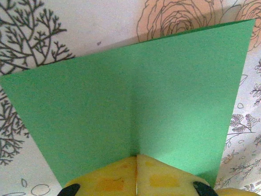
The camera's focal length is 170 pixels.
**Please tell me whether the spot at pixel column 206, row 101 or the spot at pixel column 237, row 168 is farther from the camera.**
the spot at pixel column 237, row 168

**Say the depth of the sheet located at column 167, row 90.**
about 7.6 cm

**How far off is the spot at pixel column 242, row 77 from whoever took this picture?**
about 9.6 cm

**Along the viewing direction, how far away is the spot at pixel column 244, row 3?**
about 7.5 cm

**what depth is the spot at pixel column 172, row 123 at**
about 8.7 cm

**Depth of the spot at pixel column 237, row 121 from the viewer?**
about 11.4 cm

**depth of the spot at pixel column 83, row 144**
about 7.4 cm

